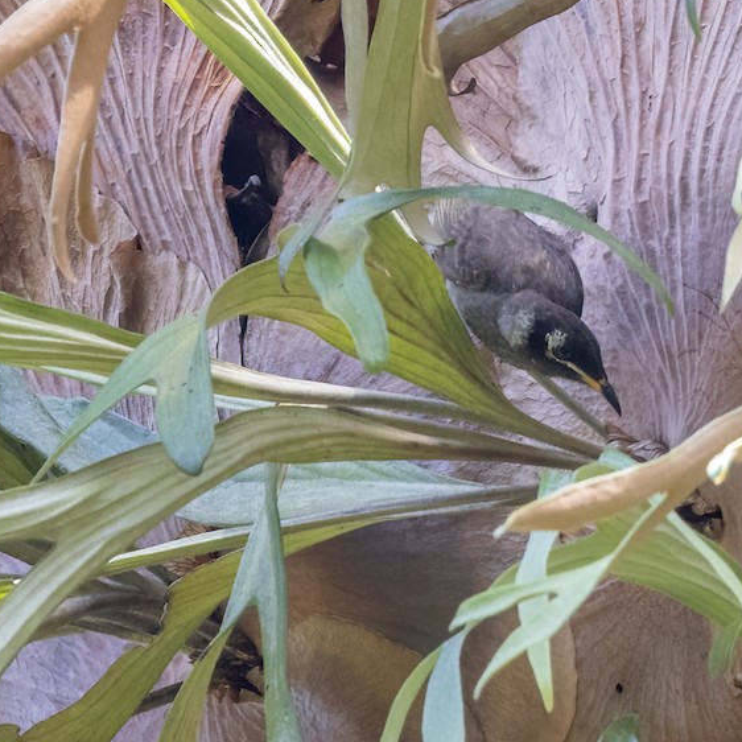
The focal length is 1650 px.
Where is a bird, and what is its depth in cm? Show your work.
Pixel: (516, 291)
Opposite edges: (441, 201), (619, 415)
Span in the image = √((619 − 441)² + (415 − 201)²) = 278 px
Actual span ≈ 10.7 cm
Distance = focal length × actual span ÷ span in the image = 1650 × 10.7 ÷ 278 = 63.5 cm
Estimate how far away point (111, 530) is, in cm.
54.3
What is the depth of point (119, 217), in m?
0.777
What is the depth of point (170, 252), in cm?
76.4
